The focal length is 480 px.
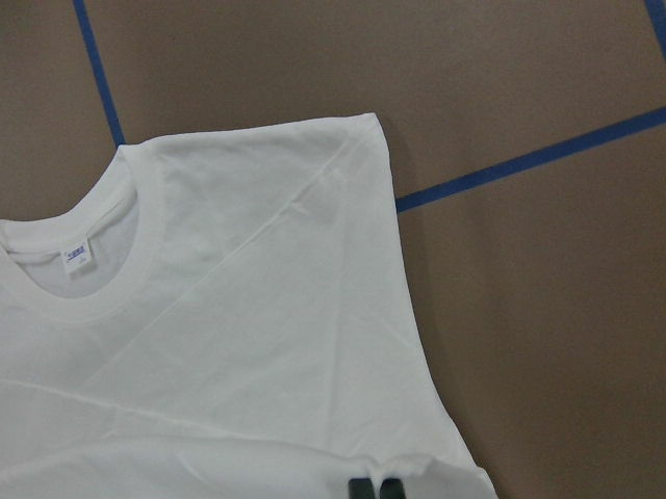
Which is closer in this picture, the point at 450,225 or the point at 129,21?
the point at 450,225

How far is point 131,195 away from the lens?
398mm

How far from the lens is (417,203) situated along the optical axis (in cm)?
34.5

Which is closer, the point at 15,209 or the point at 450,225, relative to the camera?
the point at 450,225

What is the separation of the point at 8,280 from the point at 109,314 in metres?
0.109

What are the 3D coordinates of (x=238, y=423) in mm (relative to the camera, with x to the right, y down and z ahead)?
(-74, 137, 375)

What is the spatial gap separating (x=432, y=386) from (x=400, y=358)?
0.029 metres

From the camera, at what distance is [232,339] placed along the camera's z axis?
14.79 inches

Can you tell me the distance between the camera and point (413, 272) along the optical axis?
1.135 feet

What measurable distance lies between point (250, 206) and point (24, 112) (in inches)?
9.12

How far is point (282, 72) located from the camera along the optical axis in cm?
36.6

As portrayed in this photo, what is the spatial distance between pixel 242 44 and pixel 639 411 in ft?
1.256

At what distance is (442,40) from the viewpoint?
0.337 metres

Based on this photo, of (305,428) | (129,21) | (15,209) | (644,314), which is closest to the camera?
(644,314)

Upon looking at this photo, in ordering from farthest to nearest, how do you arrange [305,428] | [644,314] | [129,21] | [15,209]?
1. [15,209]
2. [129,21]
3. [305,428]
4. [644,314]

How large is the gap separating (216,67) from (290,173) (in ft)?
0.349

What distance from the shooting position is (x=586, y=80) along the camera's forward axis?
316 mm

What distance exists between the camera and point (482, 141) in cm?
33.3

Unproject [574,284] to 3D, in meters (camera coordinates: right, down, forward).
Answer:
(0.160, 0.024, 0.320)

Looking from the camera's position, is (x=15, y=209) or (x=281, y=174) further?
(x=15, y=209)

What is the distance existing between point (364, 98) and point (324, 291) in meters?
0.145

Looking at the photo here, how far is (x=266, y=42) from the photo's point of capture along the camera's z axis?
0.369m

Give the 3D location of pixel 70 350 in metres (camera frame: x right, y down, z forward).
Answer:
(-0.227, 0.089, 0.413)
